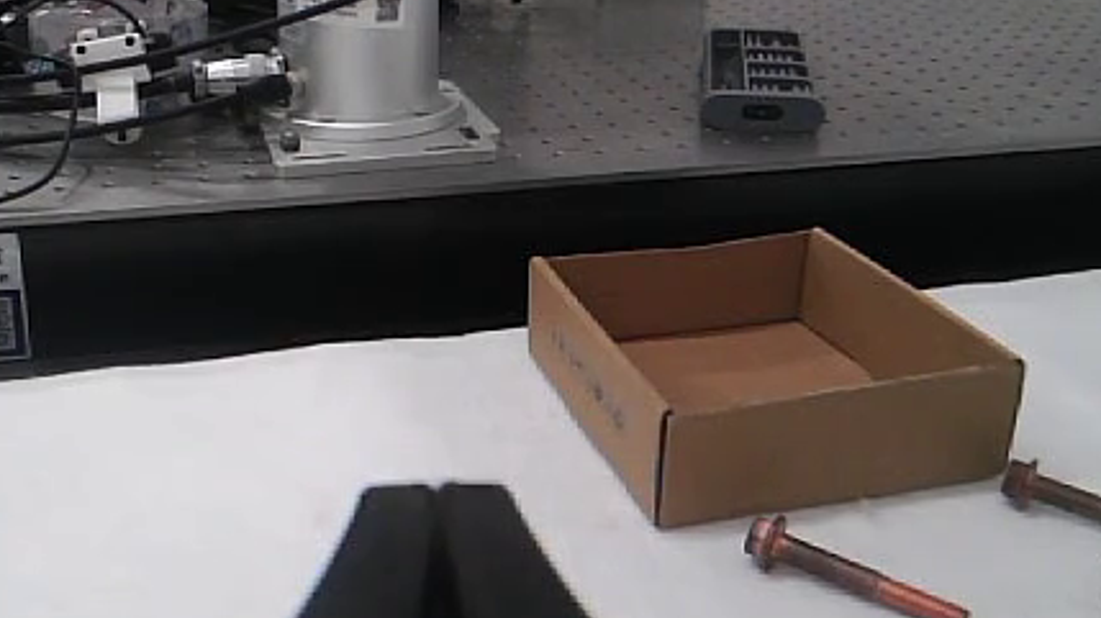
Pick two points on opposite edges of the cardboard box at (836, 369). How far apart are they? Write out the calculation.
Actual size ≈ 17.7 cm
Edge pixels: (562, 397), (1009, 352)
Size in the image = √((1009 − 562)² + (397 − 352)²) = 449 px
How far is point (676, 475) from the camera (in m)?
0.47
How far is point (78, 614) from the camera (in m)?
0.43
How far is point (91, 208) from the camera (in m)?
0.63
